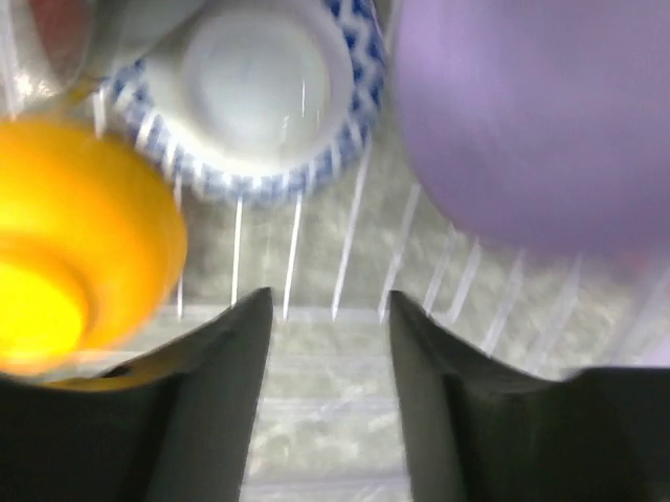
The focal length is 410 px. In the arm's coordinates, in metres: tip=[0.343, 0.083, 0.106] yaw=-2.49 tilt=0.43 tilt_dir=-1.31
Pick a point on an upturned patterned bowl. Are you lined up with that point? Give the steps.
Upturned patterned bowl: pixel (261, 94)
Spot straight below the gripper: (306, 205)
Offset right in the picture ~ -0.018 m
Offset up in the picture ~ 0.069 m
Picture right, in the arm's axes = (cos(yaw), sin(yaw)) = (cos(-2.49), sin(-2.49)) = (-0.795, -0.606)
Picture up, in the arm's axes = (-sin(yaw), cos(yaw)) = (0.606, -0.795)
Move = offset right * picture right + offset up * picture up = -0.018 * (-0.795, -0.606) + 0.069 * (0.606, -0.795) = (0.056, -0.044) m
Target = tip + move = (0.343, 0.083) + (0.056, -0.044) = (0.399, 0.039) m
Length of the move = sqrt(0.056**2 + (-0.044)**2) = 0.071 m
Lined up (within 0.02 m)? 0.071 >= 0.02, so no
